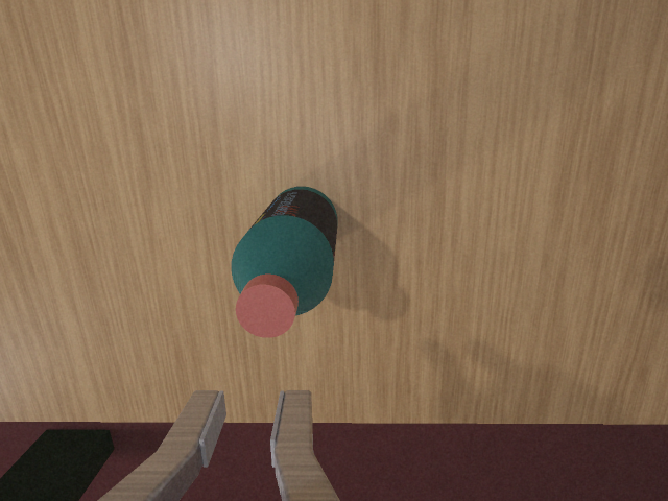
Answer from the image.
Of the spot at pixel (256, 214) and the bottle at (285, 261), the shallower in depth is the bottle at (285, 261).
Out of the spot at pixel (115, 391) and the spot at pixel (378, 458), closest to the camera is the spot at pixel (115, 391).
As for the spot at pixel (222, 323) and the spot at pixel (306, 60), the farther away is the spot at pixel (222, 323).
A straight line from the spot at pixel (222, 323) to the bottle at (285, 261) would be 8 inches long.
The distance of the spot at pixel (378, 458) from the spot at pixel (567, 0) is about 61 inches.
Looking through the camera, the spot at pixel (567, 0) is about 12 inches away.
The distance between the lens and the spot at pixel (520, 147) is 13 inches.
